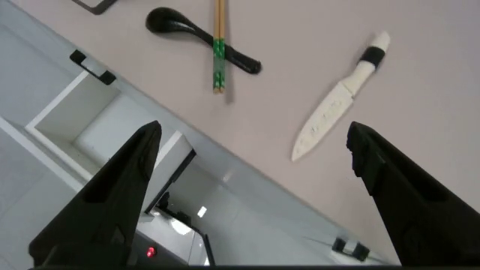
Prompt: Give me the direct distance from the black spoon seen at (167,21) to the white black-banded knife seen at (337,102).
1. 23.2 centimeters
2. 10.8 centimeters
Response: 1

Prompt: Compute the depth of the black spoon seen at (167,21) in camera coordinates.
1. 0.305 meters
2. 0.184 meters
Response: 1

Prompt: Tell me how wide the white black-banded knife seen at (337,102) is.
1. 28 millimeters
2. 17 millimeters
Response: 1

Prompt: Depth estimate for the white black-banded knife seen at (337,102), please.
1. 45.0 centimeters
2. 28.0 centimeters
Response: 2

